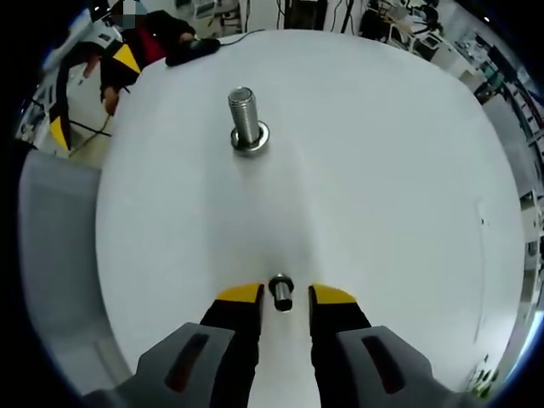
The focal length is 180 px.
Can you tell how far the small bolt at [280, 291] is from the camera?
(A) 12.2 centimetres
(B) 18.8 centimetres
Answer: (A)
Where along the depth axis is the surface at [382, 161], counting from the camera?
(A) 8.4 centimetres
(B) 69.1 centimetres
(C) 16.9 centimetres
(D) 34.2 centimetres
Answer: (C)
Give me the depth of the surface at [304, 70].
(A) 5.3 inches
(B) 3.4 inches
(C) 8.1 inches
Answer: (C)
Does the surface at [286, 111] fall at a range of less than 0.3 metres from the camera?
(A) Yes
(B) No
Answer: (A)
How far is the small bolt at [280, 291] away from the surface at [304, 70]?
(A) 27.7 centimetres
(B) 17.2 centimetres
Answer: (A)
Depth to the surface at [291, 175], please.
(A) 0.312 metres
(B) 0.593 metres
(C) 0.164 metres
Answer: (C)
